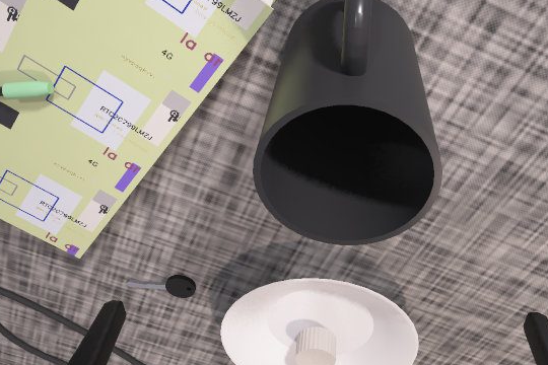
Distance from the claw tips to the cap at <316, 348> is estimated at 0.32 meters.
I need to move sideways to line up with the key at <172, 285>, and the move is 0.12 meters left.
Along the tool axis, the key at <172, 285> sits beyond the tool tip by 0.19 meters.
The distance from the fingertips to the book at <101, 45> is 0.21 meters.
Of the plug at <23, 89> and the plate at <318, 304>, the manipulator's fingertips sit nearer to the plug.
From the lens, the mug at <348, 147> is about 0.27 meters away.
